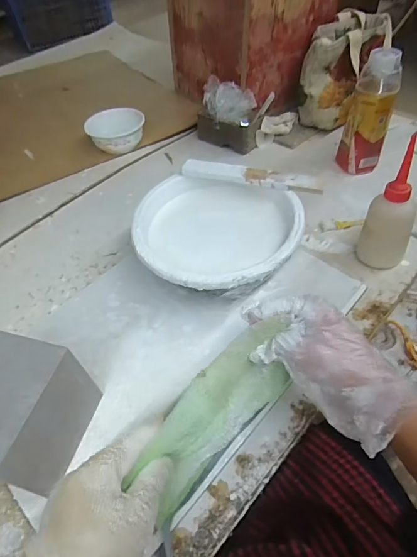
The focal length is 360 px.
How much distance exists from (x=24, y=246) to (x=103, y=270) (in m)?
0.152

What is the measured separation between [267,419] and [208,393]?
0.109 metres

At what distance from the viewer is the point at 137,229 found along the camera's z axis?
470 mm

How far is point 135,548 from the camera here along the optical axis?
250 millimetres

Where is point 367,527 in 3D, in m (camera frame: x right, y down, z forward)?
(0.193, 0.302, 0.440)

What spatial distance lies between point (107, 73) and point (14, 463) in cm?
102.2

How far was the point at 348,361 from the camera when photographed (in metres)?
0.307

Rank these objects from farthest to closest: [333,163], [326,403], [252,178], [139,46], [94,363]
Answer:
[139,46] > [333,163] > [252,178] > [94,363] > [326,403]

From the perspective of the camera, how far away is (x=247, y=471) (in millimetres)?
362

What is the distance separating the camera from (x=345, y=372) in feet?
0.998

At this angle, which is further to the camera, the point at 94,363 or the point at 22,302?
the point at 22,302

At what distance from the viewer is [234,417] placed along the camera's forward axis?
34.3 cm

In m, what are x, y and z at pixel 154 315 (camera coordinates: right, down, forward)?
(-0.071, 0.049, 0.475)

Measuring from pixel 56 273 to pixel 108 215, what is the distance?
0.447 ft

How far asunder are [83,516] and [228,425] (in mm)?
141

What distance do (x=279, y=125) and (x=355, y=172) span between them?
0.600 feet

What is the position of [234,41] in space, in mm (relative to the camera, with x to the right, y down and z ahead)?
(49, -448, 684)

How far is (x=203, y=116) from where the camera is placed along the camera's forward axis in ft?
2.398

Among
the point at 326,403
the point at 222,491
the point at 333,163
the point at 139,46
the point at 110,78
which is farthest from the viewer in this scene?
the point at 139,46

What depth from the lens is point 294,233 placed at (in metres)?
0.439

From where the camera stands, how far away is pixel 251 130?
69.2cm

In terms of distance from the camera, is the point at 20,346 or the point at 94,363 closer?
the point at 20,346

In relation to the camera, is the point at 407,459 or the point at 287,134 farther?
the point at 287,134
